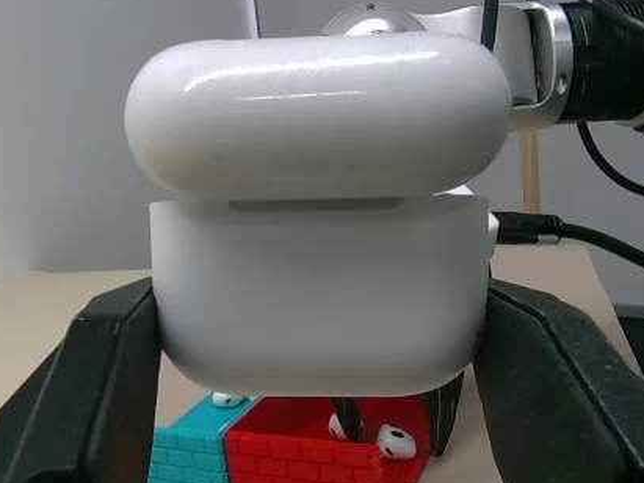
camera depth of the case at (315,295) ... 8.8 cm
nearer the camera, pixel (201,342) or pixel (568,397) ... pixel (568,397)
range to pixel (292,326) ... 8.9 cm
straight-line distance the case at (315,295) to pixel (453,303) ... 1.9 cm
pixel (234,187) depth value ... 7.9 cm
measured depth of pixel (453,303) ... 8.7 cm
